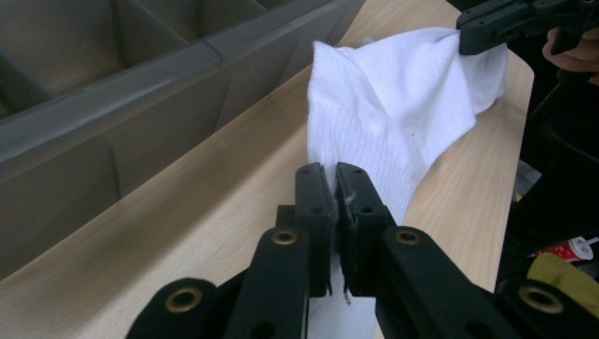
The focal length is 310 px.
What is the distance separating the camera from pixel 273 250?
0.211 feet

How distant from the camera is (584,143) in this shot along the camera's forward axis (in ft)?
1.002

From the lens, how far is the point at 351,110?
0.124 metres

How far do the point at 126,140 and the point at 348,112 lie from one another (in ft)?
0.269

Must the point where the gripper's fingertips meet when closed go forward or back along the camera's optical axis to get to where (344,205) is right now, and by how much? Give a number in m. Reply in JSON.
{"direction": "back", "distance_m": 0.027}

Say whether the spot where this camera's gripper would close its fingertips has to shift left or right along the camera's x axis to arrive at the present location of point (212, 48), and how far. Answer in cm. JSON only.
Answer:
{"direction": "left", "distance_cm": 3.8}

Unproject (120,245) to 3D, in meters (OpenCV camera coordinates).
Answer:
(-0.078, 0.033, 0.132)

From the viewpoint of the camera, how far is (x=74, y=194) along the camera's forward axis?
0.105 meters

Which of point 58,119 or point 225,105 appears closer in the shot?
point 58,119

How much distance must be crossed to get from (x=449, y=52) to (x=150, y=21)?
176 mm

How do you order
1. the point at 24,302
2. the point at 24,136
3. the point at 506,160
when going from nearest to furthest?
the point at 24,136 → the point at 24,302 → the point at 506,160

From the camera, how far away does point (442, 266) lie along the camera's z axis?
0.193ft

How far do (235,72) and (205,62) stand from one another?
1.61 inches

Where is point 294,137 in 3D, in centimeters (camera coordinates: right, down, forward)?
(-0.3, -2.1, 20.1)

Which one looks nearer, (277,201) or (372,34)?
(277,201)

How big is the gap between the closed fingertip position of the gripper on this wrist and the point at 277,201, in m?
0.064

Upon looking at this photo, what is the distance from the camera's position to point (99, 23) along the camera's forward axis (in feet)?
0.488

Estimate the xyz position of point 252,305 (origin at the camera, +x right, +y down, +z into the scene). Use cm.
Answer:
(-0.8, 2.3, 5.2)

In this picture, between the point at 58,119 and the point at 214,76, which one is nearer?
the point at 58,119

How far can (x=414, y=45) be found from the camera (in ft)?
0.615

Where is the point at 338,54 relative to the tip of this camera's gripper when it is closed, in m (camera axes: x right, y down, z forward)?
(0.008, -0.060, 0.025)

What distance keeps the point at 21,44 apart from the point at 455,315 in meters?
0.179

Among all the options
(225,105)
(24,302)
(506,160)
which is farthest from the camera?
(506,160)

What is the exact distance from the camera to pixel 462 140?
10.76 inches

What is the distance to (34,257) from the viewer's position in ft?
0.386

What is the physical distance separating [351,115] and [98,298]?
12.4 cm

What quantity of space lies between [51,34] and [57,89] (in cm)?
3.0
